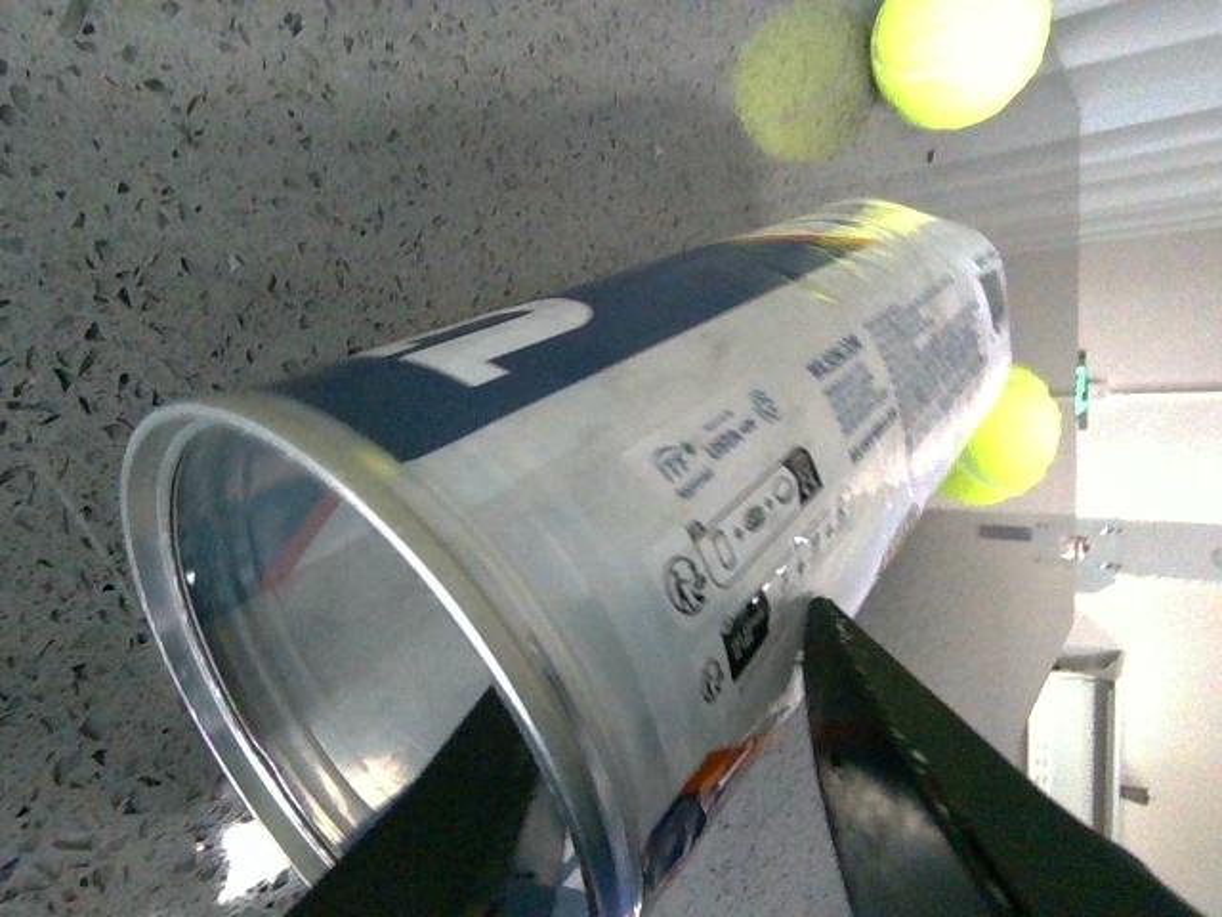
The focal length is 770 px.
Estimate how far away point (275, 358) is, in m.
0.110
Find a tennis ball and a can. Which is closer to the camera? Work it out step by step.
Tennis ball: pixel (951, 58), depth ~ 28.6 cm
Can: pixel (575, 507), depth ~ 7.2 cm
Comparison: 7.2 < 28.6
Answer: can
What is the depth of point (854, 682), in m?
0.082
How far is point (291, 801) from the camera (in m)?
0.110
